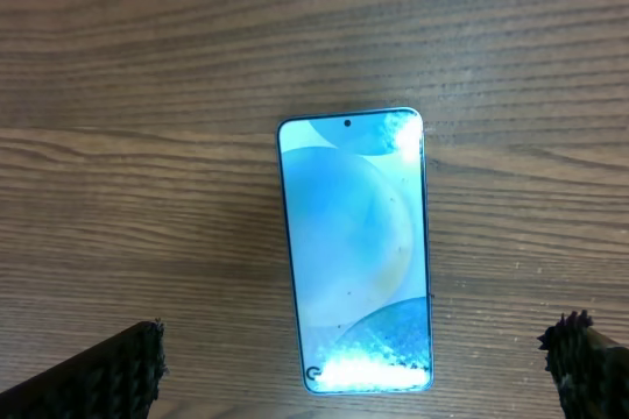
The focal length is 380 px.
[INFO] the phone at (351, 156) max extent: 15.7 cm.
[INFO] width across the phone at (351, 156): 7.5 cm.
